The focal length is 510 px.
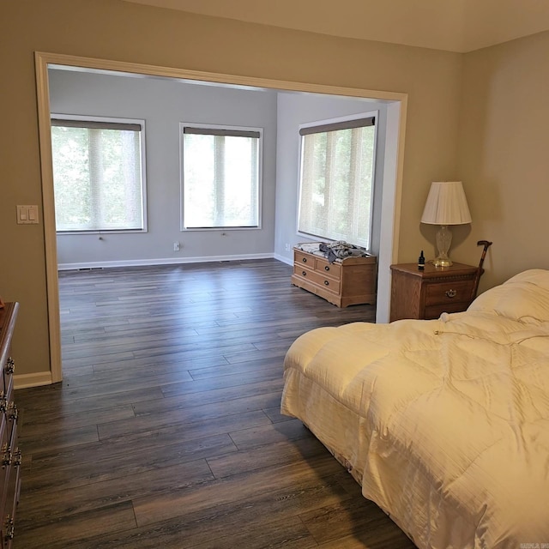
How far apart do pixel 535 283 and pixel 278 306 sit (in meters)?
2.86

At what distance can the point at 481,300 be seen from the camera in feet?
11.5

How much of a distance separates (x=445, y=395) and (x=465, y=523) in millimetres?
499

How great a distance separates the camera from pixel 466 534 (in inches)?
64.5

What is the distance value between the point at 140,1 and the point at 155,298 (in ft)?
11.2

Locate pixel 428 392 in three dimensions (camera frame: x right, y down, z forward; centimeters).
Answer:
(62, 48, 206)

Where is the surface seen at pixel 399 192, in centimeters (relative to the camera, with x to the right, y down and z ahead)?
(110, -72, 447)

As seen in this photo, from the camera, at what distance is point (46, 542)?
2041 mm

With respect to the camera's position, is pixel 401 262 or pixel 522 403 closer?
pixel 522 403

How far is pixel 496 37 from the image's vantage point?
4.02 metres

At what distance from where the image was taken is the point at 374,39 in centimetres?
407

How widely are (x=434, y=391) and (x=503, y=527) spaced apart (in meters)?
0.64

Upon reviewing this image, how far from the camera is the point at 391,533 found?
7.01ft

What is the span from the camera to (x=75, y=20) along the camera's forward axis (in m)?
3.22

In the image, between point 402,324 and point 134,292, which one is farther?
point 134,292

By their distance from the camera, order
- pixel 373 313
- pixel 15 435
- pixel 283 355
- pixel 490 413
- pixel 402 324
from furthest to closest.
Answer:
pixel 373 313
pixel 283 355
pixel 402 324
pixel 15 435
pixel 490 413

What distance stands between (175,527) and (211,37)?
3.09m

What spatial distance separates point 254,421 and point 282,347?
4.33 feet

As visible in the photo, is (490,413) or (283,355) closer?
(490,413)

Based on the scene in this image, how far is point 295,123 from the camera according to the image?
308 inches

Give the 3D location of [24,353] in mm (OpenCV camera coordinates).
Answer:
(-1697, 539, 3443)

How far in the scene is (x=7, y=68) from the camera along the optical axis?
312cm

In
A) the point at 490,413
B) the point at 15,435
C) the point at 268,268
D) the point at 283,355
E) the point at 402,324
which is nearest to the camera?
the point at 490,413
